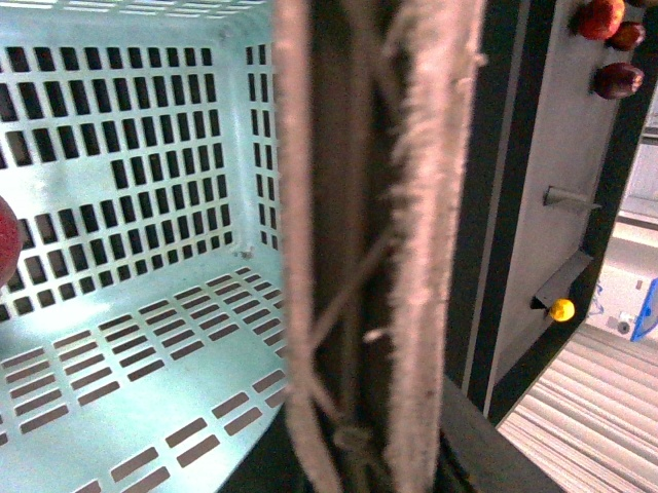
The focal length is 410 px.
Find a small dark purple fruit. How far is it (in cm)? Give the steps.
Position in the image: (618, 81)
Endpoints: (618, 63), (618, 98)
Size in pixels = 98 - 63 = 35 px
Physical size ~ 7.8 cm
Depth = focal length * physical size / size in pixels = 410 * 7.8 / 35 = 91.4 cm
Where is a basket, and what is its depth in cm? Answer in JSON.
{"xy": [142, 343], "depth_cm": 30.9}
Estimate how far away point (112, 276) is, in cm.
32.4
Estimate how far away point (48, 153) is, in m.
0.273
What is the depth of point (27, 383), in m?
0.272
